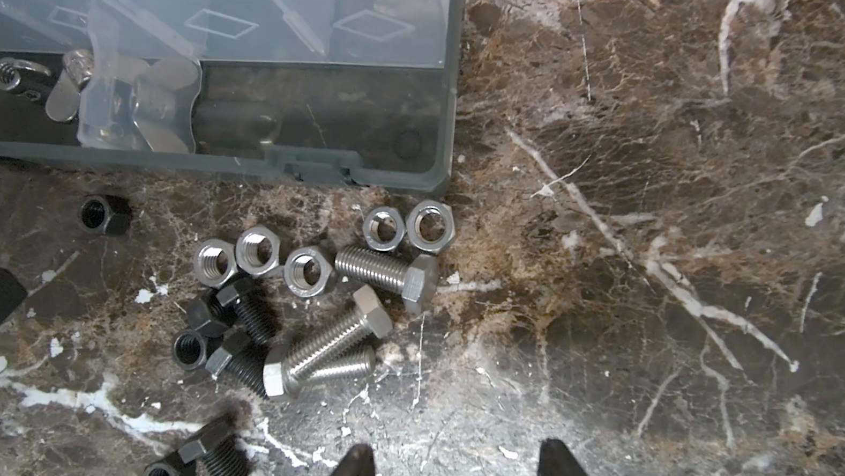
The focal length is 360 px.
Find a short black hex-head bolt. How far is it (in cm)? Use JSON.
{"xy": [239, 294], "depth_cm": 18.1}
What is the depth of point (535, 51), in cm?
18.6
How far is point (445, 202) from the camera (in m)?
0.188
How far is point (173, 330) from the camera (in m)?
0.203
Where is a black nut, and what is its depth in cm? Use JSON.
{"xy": [103, 210], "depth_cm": 20.5}
